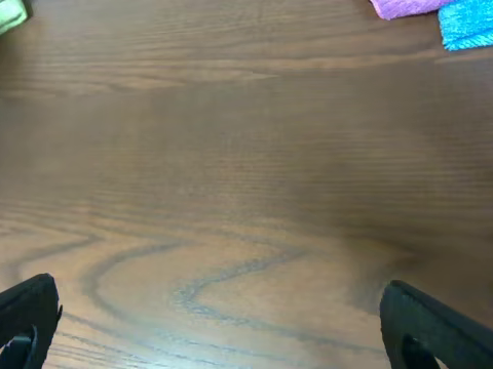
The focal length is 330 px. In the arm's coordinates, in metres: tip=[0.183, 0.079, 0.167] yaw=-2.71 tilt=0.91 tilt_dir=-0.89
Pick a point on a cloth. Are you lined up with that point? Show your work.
Cloth: pixel (492, 22)
Where the gripper would land, going straight down: (287, 328)
Gap right in the image ≈ 0.190 m
Gap up in the image ≈ 0.234 m
Image right, in the arm's axes = (cos(yaw), sin(yaw)) = (cos(-2.71), sin(-2.71)) = (-0.908, -0.418)
Image up, in the arm's axes = (-sin(yaw), cos(yaw)) = (0.418, -0.908)
Move = gap right * image right + gap up * image up = 0.190 * (-0.908, -0.418) + 0.234 * (0.418, -0.908) = (-0.075, -0.292) m
New position = tip + move = (0.183, 0.079) + (-0.075, -0.292) = (0.108, -0.213) m
Distance to move = sqrt((-0.075)^2 + (-0.292)^2) = 0.301 m
Lined up (within 0.02 m)? 0.301 >= 0.02, so no
